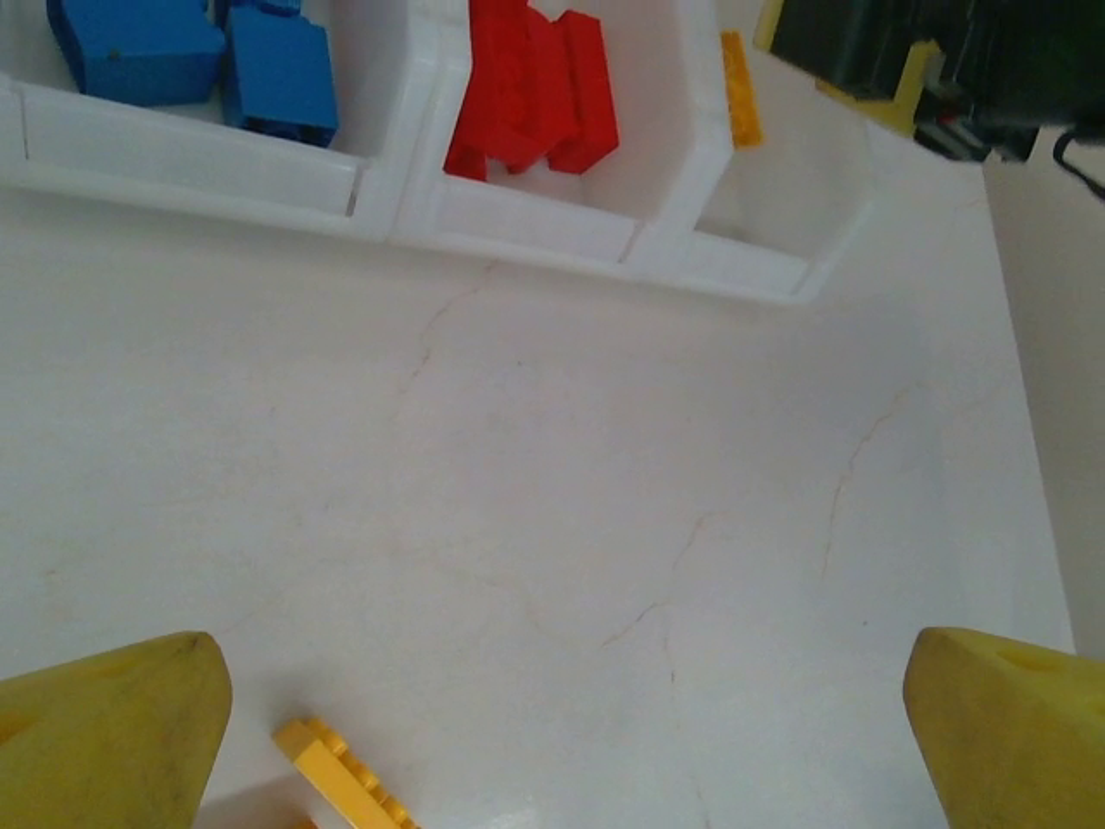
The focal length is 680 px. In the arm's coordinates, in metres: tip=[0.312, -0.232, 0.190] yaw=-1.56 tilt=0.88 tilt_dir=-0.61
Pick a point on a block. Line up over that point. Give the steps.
Block: at (144, 52)
Where the gripper would land: (276, 612)
Offset right in the image ~ -0.060 m
Offset up in the image ~ 0.168 m
Image right, in the arm's axes = (cos(yaw), sin(yaw)) = (cos(-1.56), sin(-1.56)) = (0.011, -1.000)
Image up, in the arm's axes = (-sin(yaw), cos(yaw)) = (1.000, 0.011)
Move = offset right * image right + offset up * image up = -0.060 * (0.011, -1.000) + 0.168 * (1.000, 0.011) = (0.167, 0.062) m
Target = tip + move = (0.312, -0.232) + (0.167, 0.062) = (0.479, -0.170) m
Distance to move = sqrt(0.167**2 + 0.062**2) = 0.178 m
Lined up before moving (within 0.02 m)? 0.178 >= 0.02, so no
